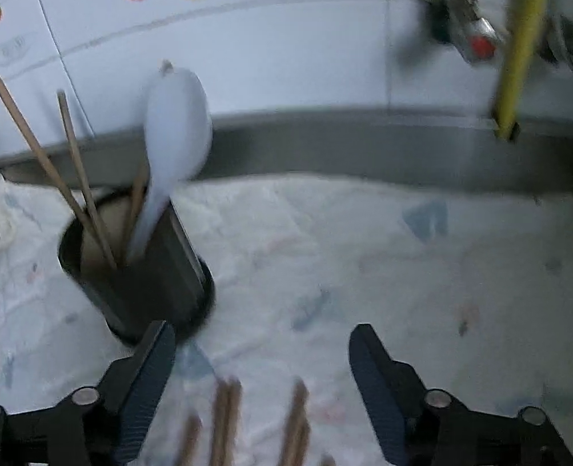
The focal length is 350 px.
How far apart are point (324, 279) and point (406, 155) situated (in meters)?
0.14

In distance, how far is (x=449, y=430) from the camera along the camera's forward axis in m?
0.06

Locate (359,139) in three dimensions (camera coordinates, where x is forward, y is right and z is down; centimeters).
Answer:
(31.4, 6.8, -8.6)

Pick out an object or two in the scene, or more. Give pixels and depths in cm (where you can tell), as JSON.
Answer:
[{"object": "yellow hose", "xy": [527, 11]}, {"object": "white cloth", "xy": [401, 274], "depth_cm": 31.1}, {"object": "spoon", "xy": [181, 125], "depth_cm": 23.8}, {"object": "holder", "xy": [144, 291], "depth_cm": 23.7}]

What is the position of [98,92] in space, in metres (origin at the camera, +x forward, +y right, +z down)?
(0.322, -0.203, -0.155)

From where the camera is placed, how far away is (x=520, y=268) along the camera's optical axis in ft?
0.93

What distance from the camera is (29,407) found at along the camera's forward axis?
9.59 inches

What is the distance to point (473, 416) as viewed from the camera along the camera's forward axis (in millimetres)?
66

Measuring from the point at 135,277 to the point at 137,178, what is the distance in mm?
92

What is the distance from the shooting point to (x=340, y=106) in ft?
1.05

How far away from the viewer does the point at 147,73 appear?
305 millimetres

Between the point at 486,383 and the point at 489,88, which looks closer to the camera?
the point at 486,383

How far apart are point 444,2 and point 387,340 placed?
285 millimetres

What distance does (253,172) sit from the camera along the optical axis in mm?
352

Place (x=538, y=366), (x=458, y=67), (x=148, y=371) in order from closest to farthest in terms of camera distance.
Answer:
(x=148, y=371) → (x=538, y=366) → (x=458, y=67)

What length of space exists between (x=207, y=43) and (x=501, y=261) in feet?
1.13

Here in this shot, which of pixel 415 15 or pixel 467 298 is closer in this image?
pixel 415 15

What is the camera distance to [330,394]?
0.812 ft
